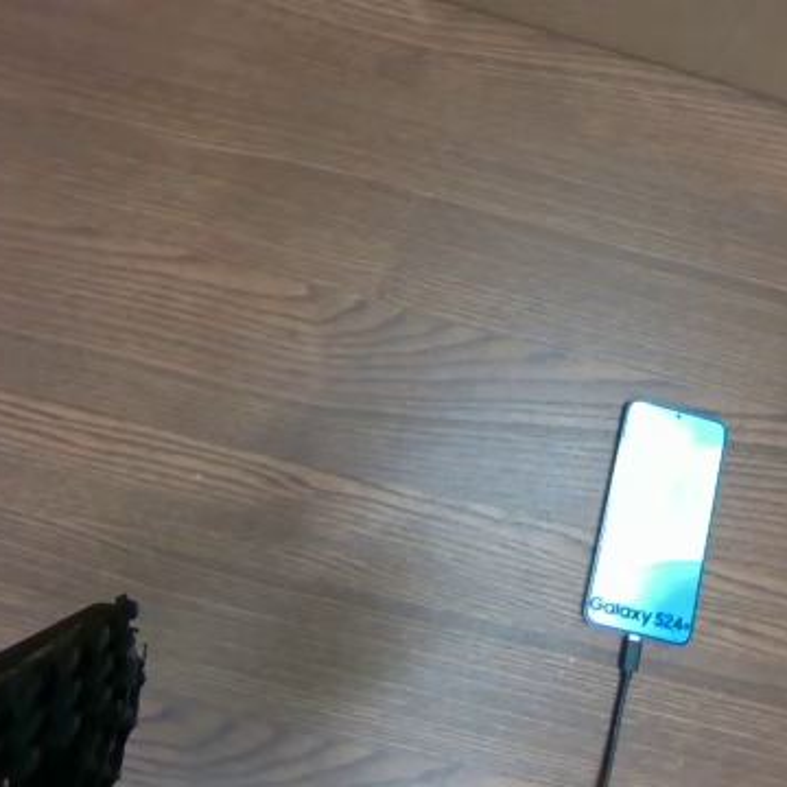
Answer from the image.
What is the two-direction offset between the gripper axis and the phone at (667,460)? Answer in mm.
In the gripper's own frame, pointing the fingers straight at the phone at (667,460) calls for a shift of 132 mm to the right and 188 mm down.
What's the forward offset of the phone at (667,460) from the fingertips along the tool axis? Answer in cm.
I'd say 36 cm.
